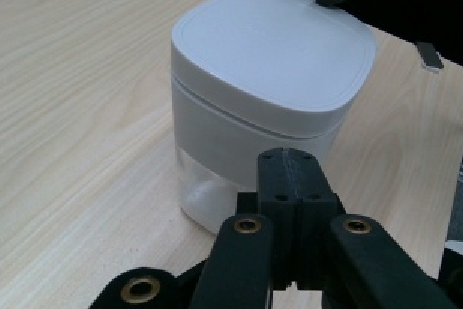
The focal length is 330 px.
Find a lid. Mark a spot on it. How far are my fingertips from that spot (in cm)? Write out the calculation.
Where the fingertips would meet: pixel (290, 182), depth ≈ 11.2 cm
Lid: pixel (274, 53), depth ≈ 12.5 cm
Ahead = object depth - fingertip depth = 12.5 - 11.2 = 1.3 cm
Right of the fingertips ≈ -0.5 cm
Down from the fingertips ≈ -4.9 cm
Straight-line distance = sqrt(ahead^2 + right^2 + down^2) = sqrt(1.3^2 + (-0.5)^2 + (-4.9)^2) = 5.1 cm
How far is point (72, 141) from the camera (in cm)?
22.5
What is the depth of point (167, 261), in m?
0.188
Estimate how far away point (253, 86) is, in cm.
11.2
